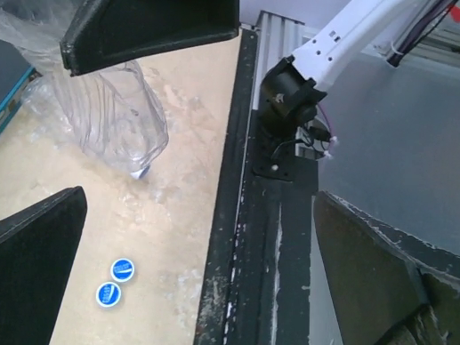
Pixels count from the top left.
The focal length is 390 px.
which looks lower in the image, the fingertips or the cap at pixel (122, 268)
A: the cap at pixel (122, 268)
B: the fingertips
A
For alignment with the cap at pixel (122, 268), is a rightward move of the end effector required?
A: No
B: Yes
A
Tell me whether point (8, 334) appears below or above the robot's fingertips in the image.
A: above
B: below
B
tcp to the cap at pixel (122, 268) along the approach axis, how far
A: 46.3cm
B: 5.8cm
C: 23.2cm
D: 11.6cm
D
